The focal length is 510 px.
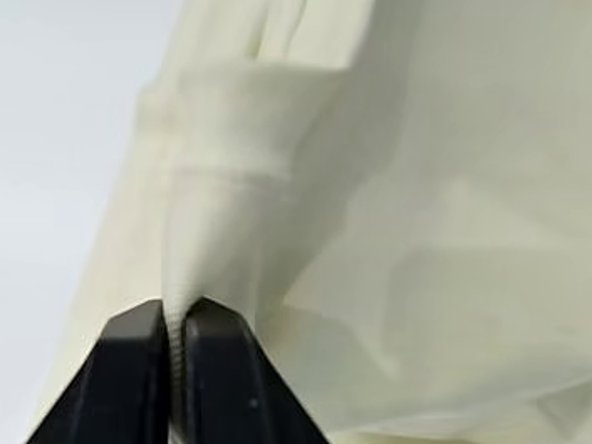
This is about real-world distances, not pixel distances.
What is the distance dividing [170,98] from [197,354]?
216 millimetres

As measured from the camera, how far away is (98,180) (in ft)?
0.843

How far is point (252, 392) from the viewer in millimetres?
63

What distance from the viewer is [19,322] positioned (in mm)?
216

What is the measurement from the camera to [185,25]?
291 millimetres

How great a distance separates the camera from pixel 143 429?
5.8 centimetres

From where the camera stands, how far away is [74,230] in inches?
9.50

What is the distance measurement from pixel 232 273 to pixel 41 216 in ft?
0.667

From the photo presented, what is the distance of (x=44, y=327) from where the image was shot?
213 millimetres

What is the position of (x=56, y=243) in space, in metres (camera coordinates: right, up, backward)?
(-0.119, -0.010, -0.239)

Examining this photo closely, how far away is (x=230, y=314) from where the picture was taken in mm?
78

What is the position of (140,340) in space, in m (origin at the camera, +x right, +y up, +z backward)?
(-0.023, -0.017, -0.070)

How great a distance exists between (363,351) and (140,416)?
74mm

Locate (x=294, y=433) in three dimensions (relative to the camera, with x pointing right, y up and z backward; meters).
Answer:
(0.000, -0.026, -0.060)

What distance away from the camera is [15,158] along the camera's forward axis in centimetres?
27.7
